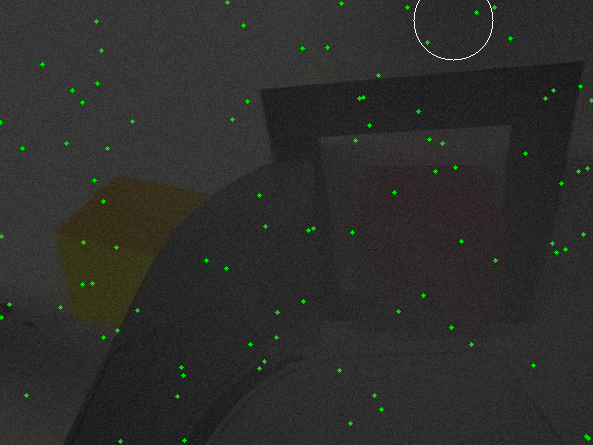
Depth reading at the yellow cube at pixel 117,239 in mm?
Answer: 149 millimetres
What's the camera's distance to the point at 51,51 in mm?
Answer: 151 millimetres
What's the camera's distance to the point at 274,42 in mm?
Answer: 136 millimetres
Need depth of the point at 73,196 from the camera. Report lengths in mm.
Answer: 187 millimetres
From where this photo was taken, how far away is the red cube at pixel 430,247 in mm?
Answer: 120 millimetres
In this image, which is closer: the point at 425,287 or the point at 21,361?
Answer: the point at 425,287
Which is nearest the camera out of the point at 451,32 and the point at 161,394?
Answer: the point at 161,394
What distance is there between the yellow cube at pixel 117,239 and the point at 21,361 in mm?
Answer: 175 millimetres
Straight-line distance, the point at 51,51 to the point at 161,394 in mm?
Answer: 136 millimetres
